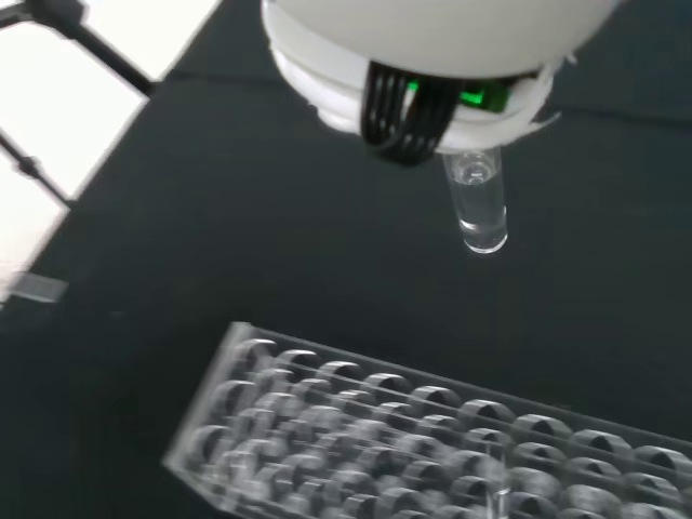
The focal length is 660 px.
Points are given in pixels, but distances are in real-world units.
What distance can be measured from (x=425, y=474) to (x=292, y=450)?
0.250 feet

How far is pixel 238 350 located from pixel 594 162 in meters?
0.283

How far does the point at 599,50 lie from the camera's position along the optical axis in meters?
0.538

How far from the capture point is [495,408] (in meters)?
0.368

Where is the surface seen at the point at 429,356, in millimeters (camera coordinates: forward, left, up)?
(399, -49, -58)

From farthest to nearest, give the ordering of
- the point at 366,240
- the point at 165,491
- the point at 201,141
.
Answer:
the point at 201,141, the point at 366,240, the point at 165,491

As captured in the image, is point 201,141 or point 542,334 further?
point 201,141

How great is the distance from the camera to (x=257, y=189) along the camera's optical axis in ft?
1.672

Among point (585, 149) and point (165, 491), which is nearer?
point (165, 491)

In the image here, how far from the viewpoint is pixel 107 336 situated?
1.475ft

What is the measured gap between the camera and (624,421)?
355 millimetres

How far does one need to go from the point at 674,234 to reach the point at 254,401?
0.281m

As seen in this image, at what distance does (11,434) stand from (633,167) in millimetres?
445

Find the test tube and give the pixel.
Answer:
(480, 207)

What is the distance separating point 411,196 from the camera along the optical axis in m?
0.479

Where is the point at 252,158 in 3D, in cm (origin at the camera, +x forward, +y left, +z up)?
(53.2, 7.8, 8.2)

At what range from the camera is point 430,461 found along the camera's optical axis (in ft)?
1.156

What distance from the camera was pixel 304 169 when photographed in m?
0.515
